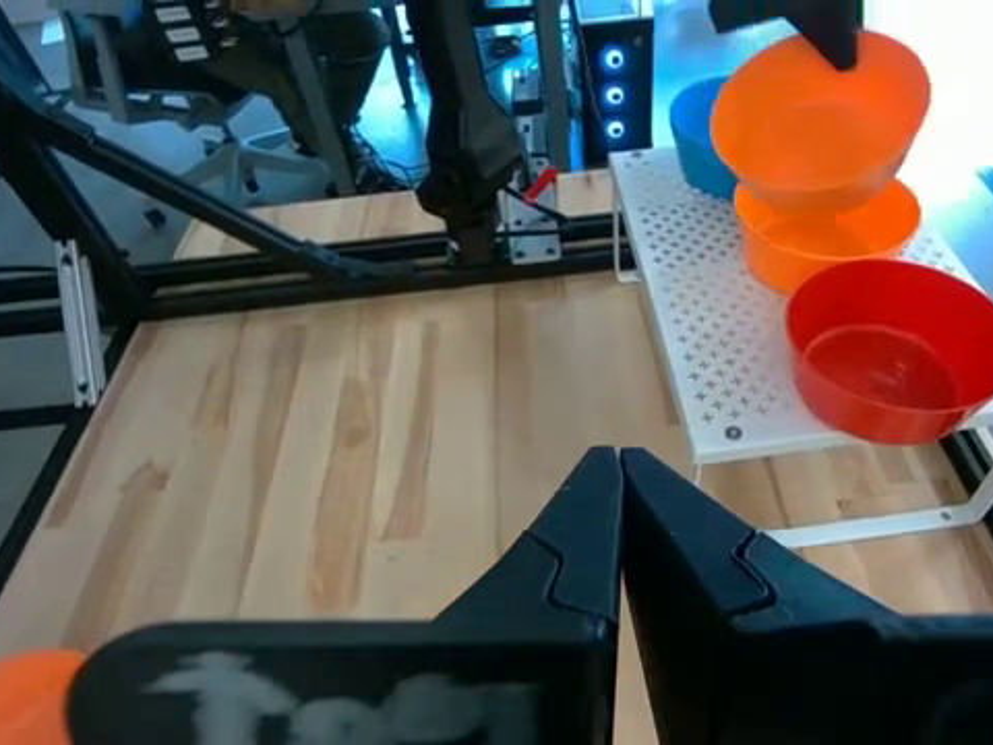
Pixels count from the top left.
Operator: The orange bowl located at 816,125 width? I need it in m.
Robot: The estimated width of the orange bowl located at 816,125 is 0.118 metres.
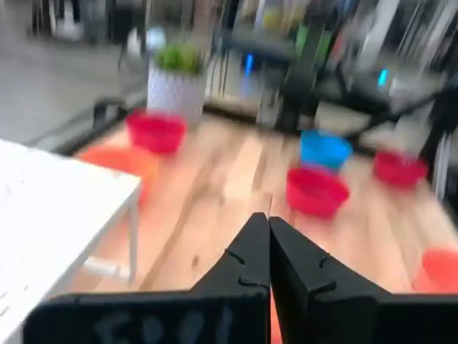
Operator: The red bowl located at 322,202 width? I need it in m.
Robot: The estimated width of the red bowl located at 322,202 is 0.099 metres.
